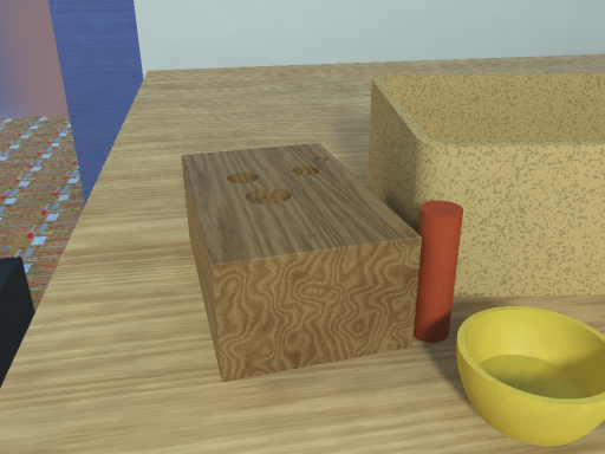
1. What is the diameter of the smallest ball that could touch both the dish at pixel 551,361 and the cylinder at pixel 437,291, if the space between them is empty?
roughly 2.2 cm
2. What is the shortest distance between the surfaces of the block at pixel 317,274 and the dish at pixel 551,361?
roughly 2.9 cm
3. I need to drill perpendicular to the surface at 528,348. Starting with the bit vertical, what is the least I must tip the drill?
roughly 69°
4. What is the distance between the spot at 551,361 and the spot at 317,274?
roughly 12.7 cm
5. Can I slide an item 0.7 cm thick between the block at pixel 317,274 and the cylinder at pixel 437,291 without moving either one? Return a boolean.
false
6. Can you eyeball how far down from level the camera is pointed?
roughly 25°
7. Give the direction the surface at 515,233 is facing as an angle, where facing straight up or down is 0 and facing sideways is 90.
roughly 90°
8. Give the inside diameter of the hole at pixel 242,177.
roughly 2.0 cm
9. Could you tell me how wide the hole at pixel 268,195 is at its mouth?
roughly 2.7 cm
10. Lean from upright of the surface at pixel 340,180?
roughly 90°
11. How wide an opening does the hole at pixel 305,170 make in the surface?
roughly 1.8 cm
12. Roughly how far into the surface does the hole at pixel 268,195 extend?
roughly 0.5 cm
